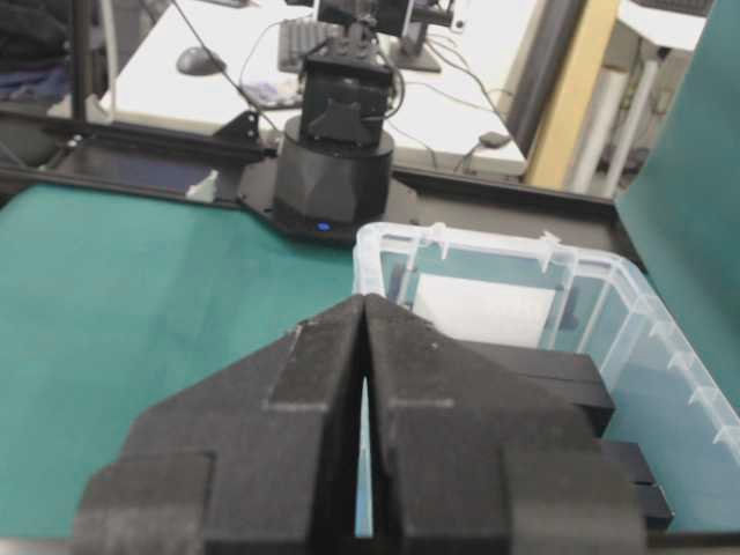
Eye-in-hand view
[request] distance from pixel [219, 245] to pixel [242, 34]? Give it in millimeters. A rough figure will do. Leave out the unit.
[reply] 888
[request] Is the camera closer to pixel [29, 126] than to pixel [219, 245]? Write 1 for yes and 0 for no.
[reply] 0
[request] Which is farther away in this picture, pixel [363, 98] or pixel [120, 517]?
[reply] pixel [363, 98]
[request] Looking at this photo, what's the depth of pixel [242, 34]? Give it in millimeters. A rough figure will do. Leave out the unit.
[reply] 1469
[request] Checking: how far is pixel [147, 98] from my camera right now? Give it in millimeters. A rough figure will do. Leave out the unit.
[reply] 1078
